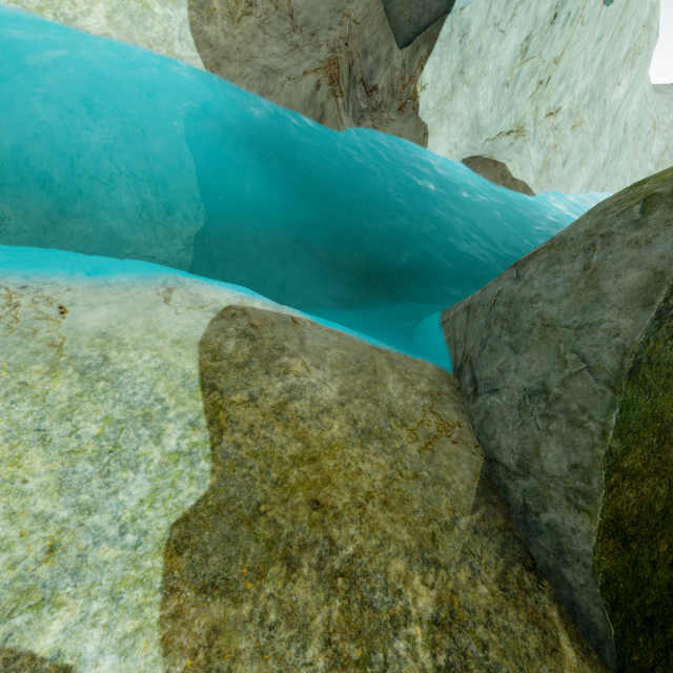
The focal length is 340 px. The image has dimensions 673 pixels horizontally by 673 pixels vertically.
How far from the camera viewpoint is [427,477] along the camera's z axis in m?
5.59

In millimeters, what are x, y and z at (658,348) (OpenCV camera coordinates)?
(4348, 163, 4539)

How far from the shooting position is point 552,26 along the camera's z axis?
632 inches

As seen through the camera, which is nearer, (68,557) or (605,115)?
(68,557)

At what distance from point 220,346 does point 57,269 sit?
3457 millimetres

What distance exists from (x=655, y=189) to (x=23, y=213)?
57.4 ft

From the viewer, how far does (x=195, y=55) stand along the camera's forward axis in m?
13.9

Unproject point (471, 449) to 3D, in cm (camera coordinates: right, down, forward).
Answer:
(251, 210, 625)

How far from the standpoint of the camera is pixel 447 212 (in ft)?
56.5

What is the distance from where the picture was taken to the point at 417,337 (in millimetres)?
9828

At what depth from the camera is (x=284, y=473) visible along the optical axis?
192 inches

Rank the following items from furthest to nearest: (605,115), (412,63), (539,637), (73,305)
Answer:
(605,115)
(412,63)
(73,305)
(539,637)

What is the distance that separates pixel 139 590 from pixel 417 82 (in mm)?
20637

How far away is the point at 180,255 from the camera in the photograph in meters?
13.8

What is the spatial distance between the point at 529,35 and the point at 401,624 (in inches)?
914

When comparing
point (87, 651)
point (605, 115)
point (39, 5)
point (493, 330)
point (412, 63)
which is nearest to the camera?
point (87, 651)

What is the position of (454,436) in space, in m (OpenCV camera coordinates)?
(2.21, 1.88, 6.30)

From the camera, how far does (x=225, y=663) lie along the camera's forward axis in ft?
11.5

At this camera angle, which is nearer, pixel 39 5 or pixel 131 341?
pixel 131 341

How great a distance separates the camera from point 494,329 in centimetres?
657

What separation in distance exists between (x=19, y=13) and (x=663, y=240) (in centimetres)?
1957

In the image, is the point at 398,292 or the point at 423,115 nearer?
the point at 398,292

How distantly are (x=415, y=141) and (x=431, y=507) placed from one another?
685 inches
